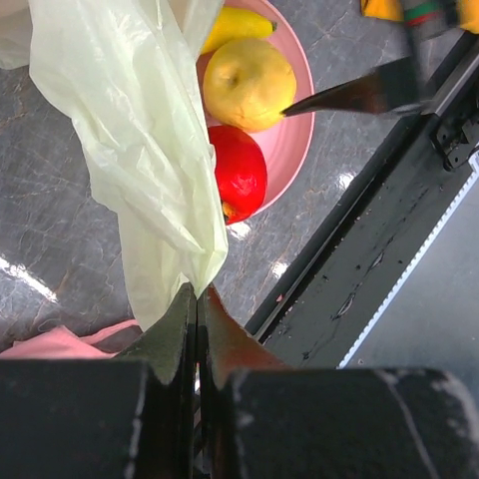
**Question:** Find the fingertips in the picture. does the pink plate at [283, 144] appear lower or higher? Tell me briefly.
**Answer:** The pink plate at [283, 144] is higher in the picture.

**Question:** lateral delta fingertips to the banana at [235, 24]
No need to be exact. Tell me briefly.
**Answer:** 0.03 m to the right, more or less.

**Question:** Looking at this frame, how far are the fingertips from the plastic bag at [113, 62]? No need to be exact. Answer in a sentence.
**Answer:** The gap is 0.09 m.

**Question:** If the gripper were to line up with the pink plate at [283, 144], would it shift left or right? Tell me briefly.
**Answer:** The pink plate? right.

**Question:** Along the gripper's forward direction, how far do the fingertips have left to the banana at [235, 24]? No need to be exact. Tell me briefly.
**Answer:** 0.25 m or so.

